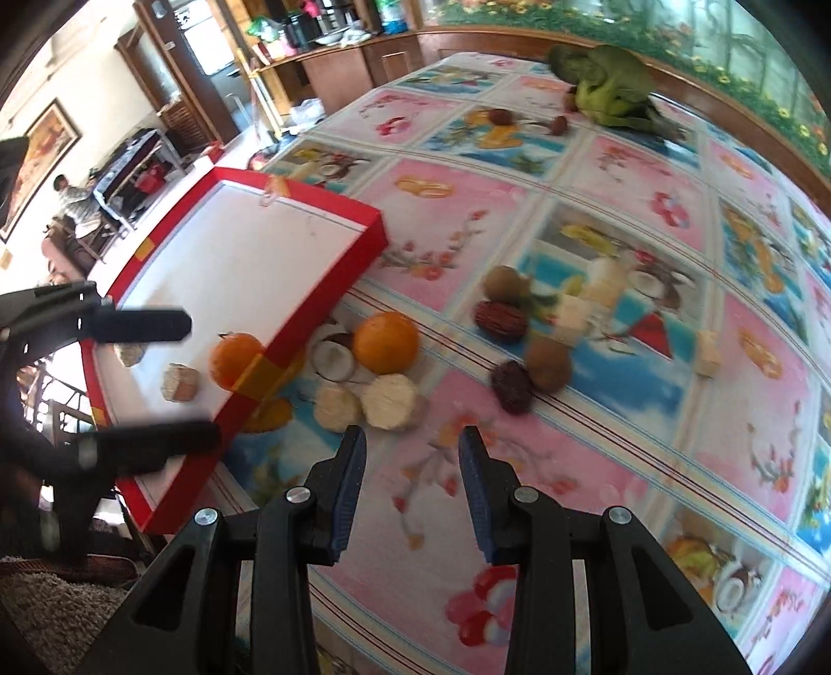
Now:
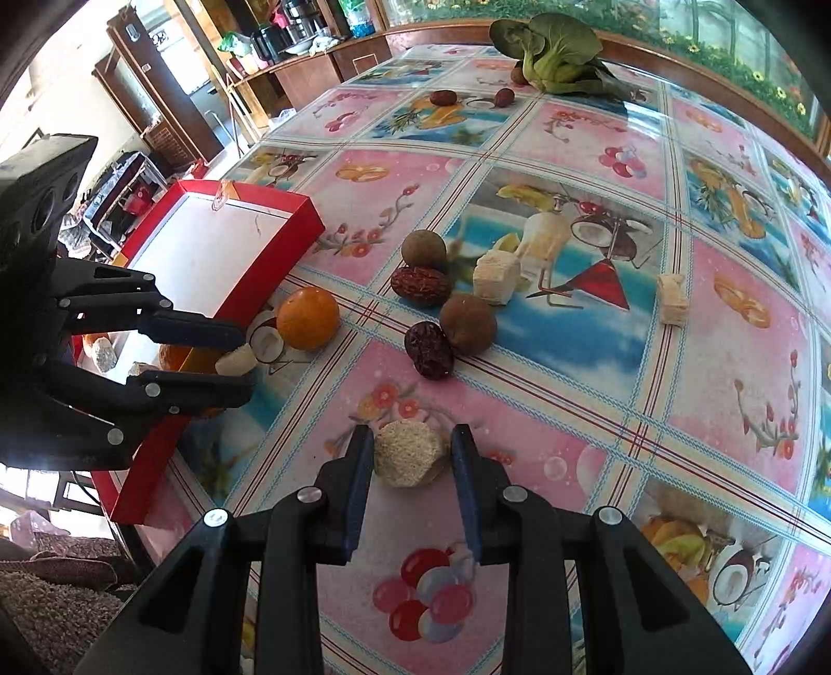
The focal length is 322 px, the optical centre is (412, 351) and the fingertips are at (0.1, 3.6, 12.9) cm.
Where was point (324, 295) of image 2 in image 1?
[408, 322]
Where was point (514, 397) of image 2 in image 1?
[579, 432]
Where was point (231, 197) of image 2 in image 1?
[282, 194]
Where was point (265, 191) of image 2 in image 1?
[321, 194]
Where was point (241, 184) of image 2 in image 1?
[292, 181]
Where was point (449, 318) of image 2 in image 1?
[536, 361]
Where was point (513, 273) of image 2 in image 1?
[583, 319]
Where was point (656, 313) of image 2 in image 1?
[694, 364]
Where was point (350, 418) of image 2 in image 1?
[430, 445]
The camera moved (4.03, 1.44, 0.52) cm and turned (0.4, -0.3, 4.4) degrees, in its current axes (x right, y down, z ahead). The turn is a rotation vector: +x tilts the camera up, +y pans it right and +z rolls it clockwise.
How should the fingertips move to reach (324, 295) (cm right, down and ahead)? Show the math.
In image 1: (408, 322)
Lens distortion: small
With the camera's turn undone = (408, 322) rotated by (-0.4, 0.3, -4.4) degrees = (408, 325)
Shift in x = 408 - 324 = 84 px
Pixels from centre = 408 - 412 = -4 px
Depth = (focal length · move right - pixels from centre · move ahead) / shift = (322 · 4.03 - (-4) · 0.52) / 84 = (1297.66 - (-2.08)) / 84 = 1299.74 / 84 = 15.5 cm
Right of the camera ≈ -4.4 cm
Down from the camera ≈ -2.8 cm
Offset = (right, down, depth) - fingertips = (-4.4, -2.8, 15.5) - (0.1, 3.6, 12.9) = (-4.5, -6.4, 2.6) cm
Between the fingers? no
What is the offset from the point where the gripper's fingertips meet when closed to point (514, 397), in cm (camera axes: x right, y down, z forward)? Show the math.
In image 1: (579, 432)
Lens distortion: too large to triangulate
Estimated depth ≈ 12.8 cm
Right of the camera ≈ 4.3 cm
Down from the camera ≈ 1.9 cm
Offset = (right, down, depth) - fingertips = (4.3, 1.9, 12.8) - (0.1, 3.6, 12.9) = (4.2, -1.7, -0.1) cm
Between the fingers? maybe
